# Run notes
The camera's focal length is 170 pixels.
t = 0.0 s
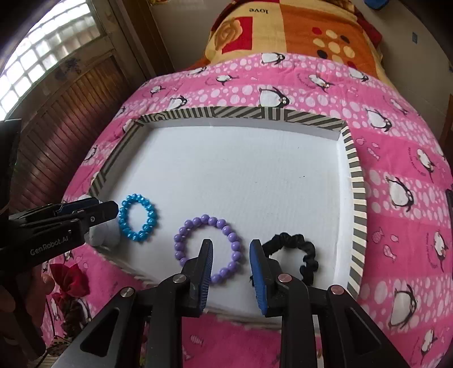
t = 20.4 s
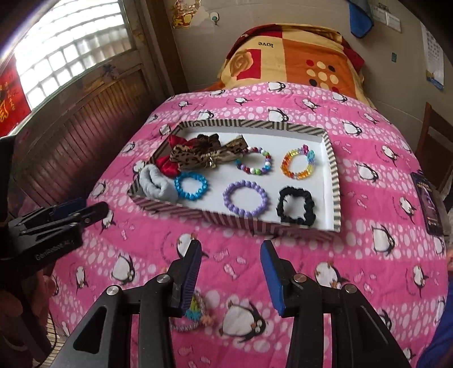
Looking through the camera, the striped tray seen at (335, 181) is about 21.9 cm away.
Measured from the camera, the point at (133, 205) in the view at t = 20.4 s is 29.5 cm away.
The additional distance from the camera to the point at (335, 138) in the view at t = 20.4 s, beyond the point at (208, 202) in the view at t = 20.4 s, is 4.8 cm.
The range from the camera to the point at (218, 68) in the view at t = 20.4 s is 65.0 cm.
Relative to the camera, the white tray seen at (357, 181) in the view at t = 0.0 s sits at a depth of 13.2 cm.
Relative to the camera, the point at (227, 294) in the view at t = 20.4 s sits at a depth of 18.8 cm.
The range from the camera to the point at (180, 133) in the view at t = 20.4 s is 38.0 cm.
